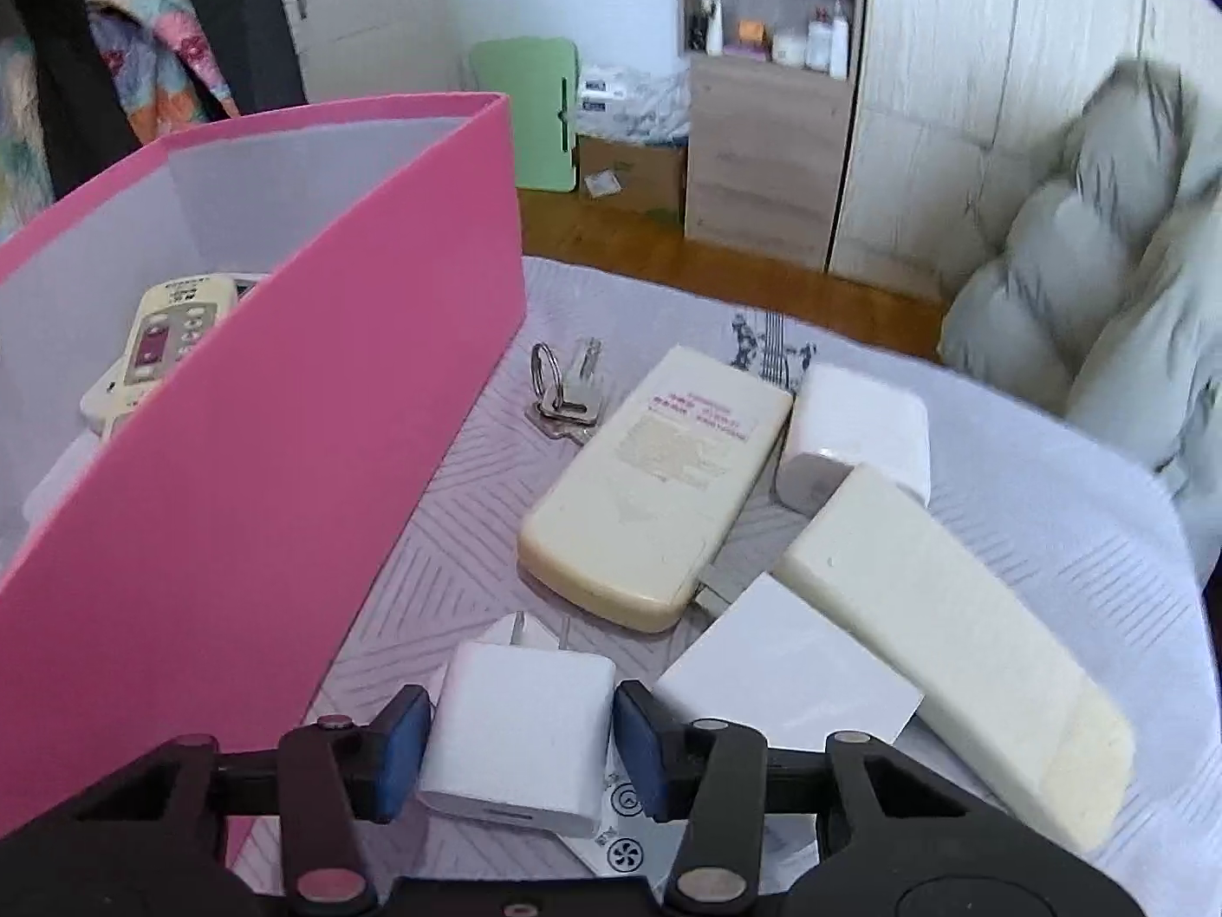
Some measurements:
Input: Could you tell me the width of the white plug charger located at (520,741) in centimetres?
Output: 3.5
Input: What distance separates the white card located at (789,680) from the camera in centimetres?
Output: 14.6
Input: Depth to the pale striped cloth located at (1049,507), please. Report lengths in centimetres.
Output: 20.6
